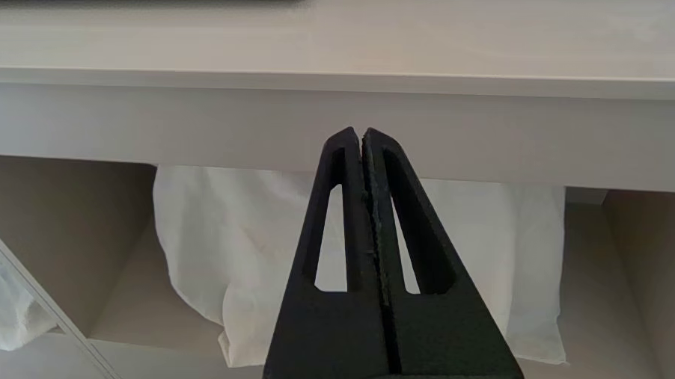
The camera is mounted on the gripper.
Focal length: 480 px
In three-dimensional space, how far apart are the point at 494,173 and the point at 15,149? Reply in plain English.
Measured point to point, the point at 494,173 and the point at 15,149 are 0.408m apart.
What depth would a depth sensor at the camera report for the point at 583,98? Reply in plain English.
Measured from the camera, the point at 583,98 is 0.307m away.
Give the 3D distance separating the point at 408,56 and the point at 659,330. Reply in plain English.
Between the point at 408,56 and the point at 659,330, the distance is 0.590m.
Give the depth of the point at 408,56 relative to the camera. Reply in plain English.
From where the picture was taken, the point at 408,56 is about 0.320m away.
